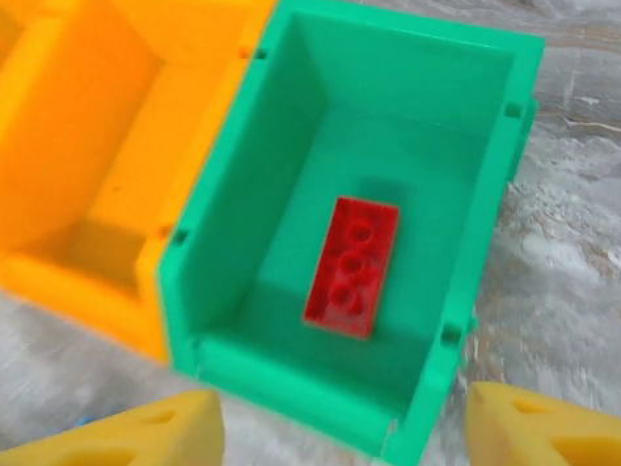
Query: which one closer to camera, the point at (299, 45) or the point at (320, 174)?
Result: the point at (299, 45)
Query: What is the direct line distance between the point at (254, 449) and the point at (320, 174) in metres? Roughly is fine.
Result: approx. 0.15 metres
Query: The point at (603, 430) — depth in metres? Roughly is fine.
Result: approx. 0.07 metres
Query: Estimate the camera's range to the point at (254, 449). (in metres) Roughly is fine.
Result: approx. 0.26 metres
